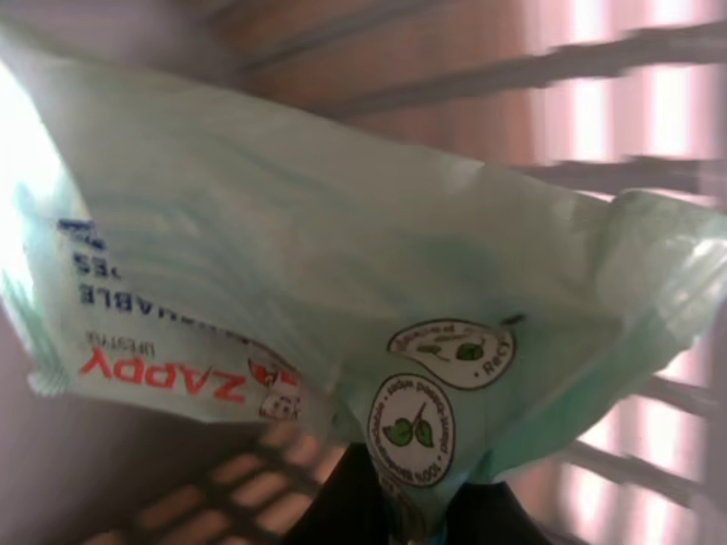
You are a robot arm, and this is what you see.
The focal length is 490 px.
1. Work out how far pixel (x=602, y=35) is from the camera's viewpoint.
Options: 14cm | 29cm
14cm
2. Which has the larger depth value, pixel (x=721, y=512) or pixel (x=364, y=108)?
Options: pixel (x=721, y=512) | pixel (x=364, y=108)
pixel (x=364, y=108)
3. Roughly how far is pixel (x=721, y=512) from pixel (x=602, y=35) in the actual scene?
Options: 3cm | 32cm | 15cm | 7cm
15cm
4. Can you tell how far pixel (x=70, y=418) is from the camera?
Options: 76cm | 22cm | 41cm
22cm
5. Let me know the depth of pixel (x=586, y=114).
Options: 7cm | 15cm
15cm
